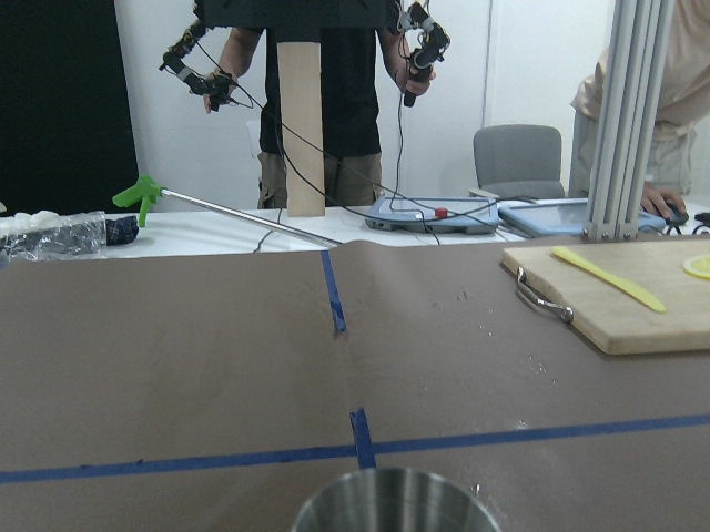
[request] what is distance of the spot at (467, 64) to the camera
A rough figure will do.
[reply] The depth is 8 ft.
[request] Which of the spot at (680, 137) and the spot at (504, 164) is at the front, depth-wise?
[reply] The spot at (680, 137) is nearer the lens.
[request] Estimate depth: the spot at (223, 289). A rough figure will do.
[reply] The camera is 2 ft from the spot at (223, 289).
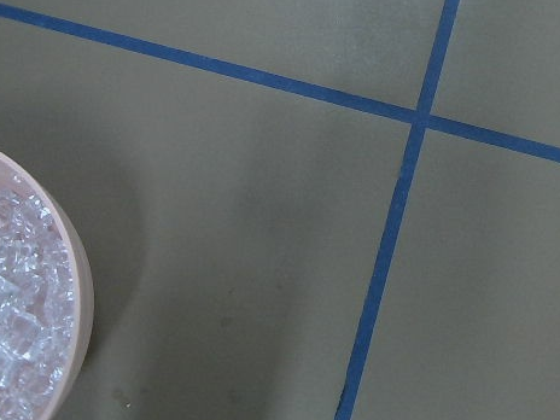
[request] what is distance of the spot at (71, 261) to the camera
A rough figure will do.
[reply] The depth is 1 ft.
